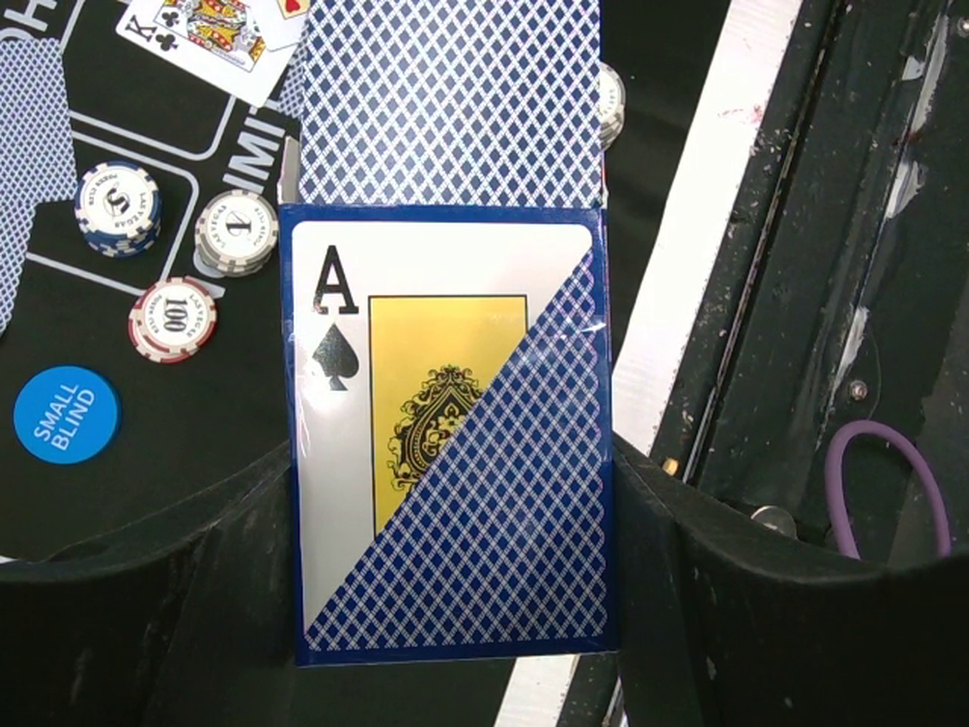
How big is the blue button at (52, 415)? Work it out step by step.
Physical size ≈ 5.1 cm
Edges: (14, 415), (117, 415)
Size in the image = 117 − 14 = 103 px
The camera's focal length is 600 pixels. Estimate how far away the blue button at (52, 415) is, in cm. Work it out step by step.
Distance = focal length × physical size ÷ size in the image = 600 × 5.1 ÷ 103 = 29.7 cm
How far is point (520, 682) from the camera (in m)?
0.324
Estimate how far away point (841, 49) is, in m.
0.362
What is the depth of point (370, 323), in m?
0.113
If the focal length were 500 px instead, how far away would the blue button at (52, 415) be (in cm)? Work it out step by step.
Distance = focal length × physical size ÷ size in the image = 500 × 5.1 ÷ 103 = 24.8 cm
